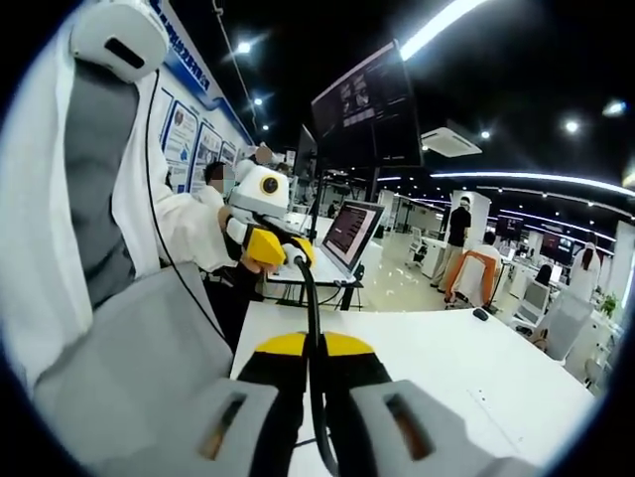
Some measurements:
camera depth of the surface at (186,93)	158 cm
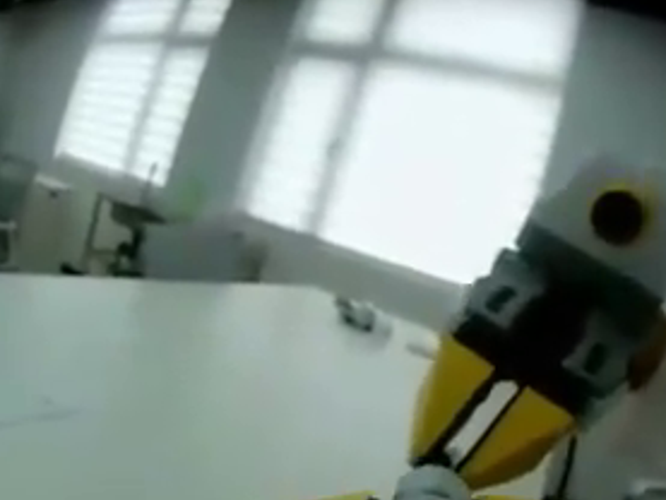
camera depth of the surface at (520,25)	233 cm
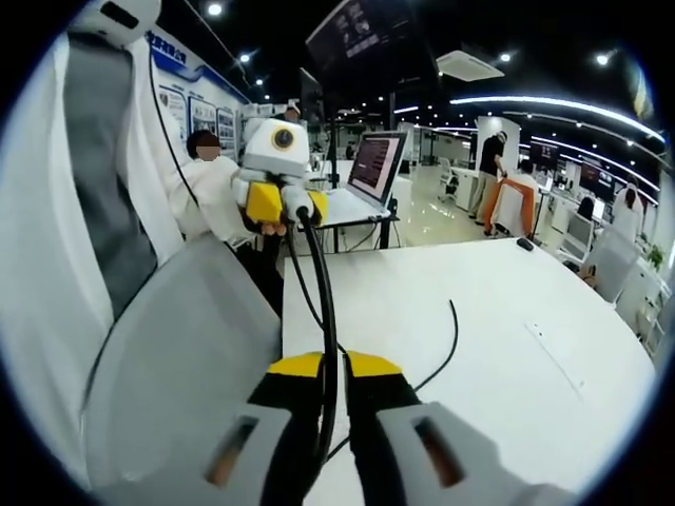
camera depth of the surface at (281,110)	373 cm
